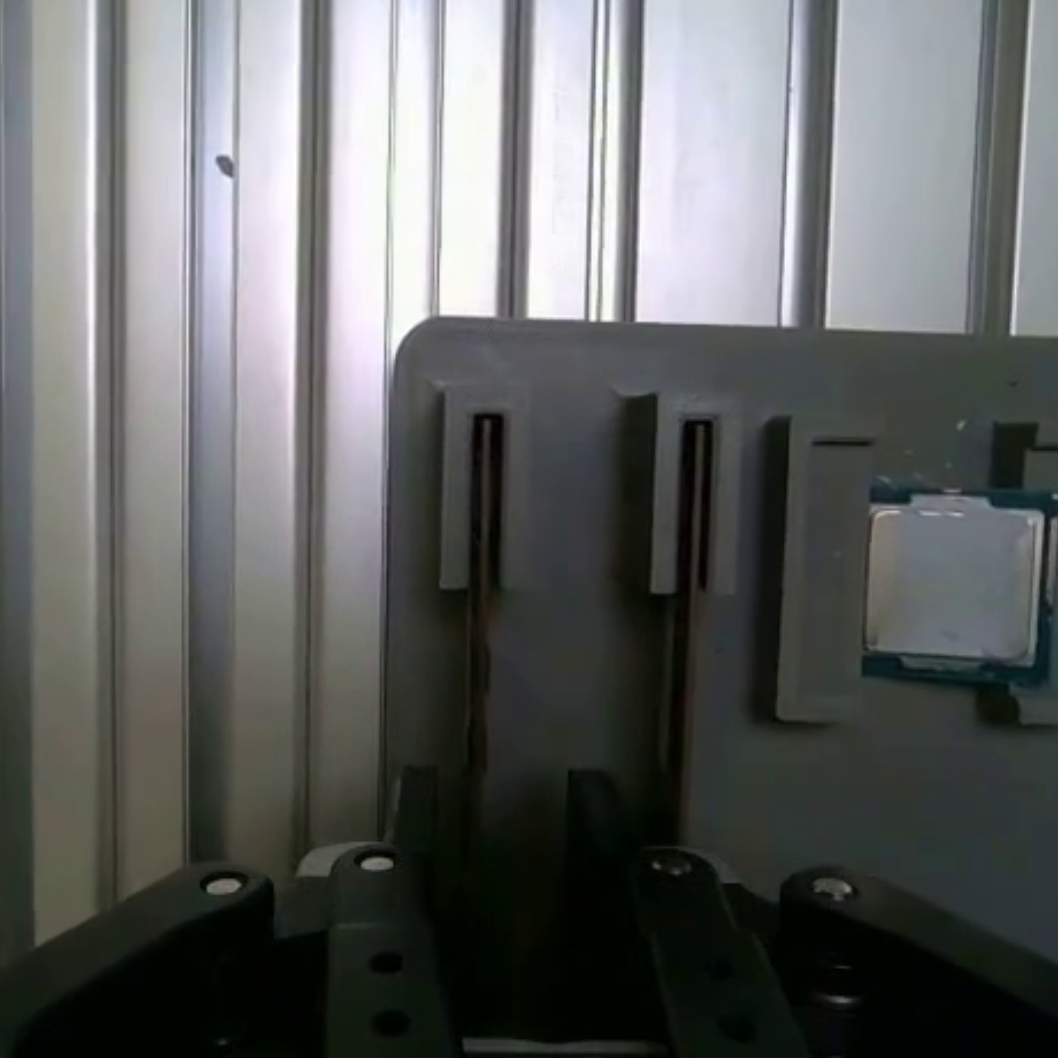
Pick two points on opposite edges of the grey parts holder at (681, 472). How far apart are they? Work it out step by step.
Real size ≈ 11.1 cm
Opposite edges: (772, 886), (793, 332)
Apparent size = √((793 - 772)² + (886 - 332)²) = 554 px
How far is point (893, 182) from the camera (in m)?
0.18
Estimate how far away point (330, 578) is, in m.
0.18
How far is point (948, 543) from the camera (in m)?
0.17
